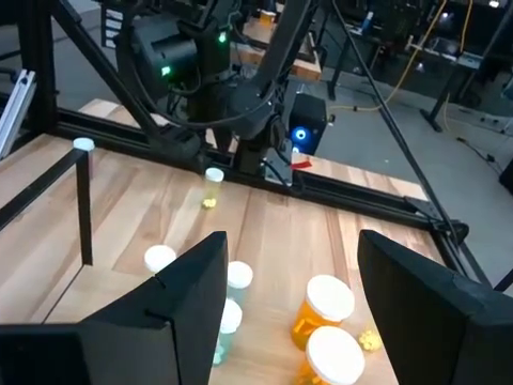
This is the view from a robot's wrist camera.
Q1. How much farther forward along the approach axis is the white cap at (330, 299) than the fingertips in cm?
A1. 15.9 centimetres

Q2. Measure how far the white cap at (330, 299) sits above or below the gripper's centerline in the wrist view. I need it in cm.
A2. down: 14.4 centimetres

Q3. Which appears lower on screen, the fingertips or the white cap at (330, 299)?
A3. the white cap at (330, 299)

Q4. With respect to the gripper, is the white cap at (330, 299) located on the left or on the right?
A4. right

